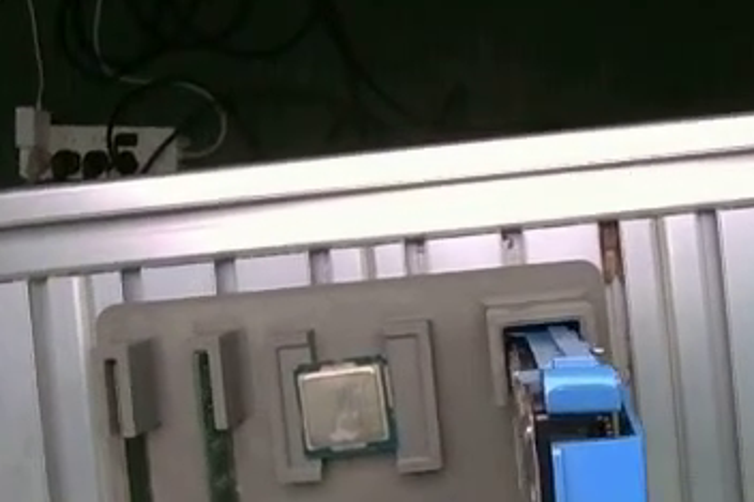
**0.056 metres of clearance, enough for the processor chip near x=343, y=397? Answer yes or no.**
yes

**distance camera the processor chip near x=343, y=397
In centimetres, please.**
32.9 centimetres

